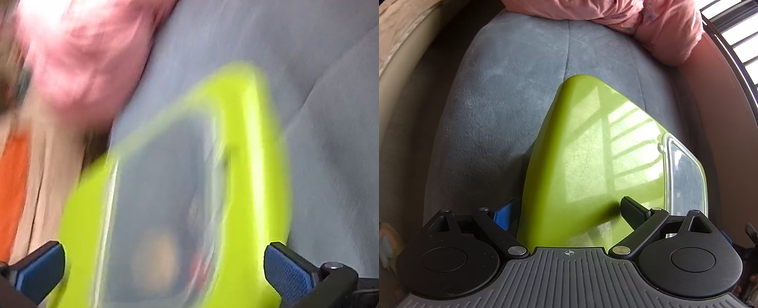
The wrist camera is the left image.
Question: distance from camera to the orange strip @ (1, 209)? Tell me briefly.
Answer: Looks like 87.0 cm.

Question: Can you tell how far the spot at (323, 279) is from the camera? Tell me briefly.
Answer: It's 8.7 cm away.

Question: The spot at (6, 18) vs the spot at (224, 27): is the first one nearer the camera?
Answer: no

Question: Looking at this photo, what's the depth of the spot at (97, 53)? Tell me briefly.
Answer: The spot at (97, 53) sits about 71.3 cm away.

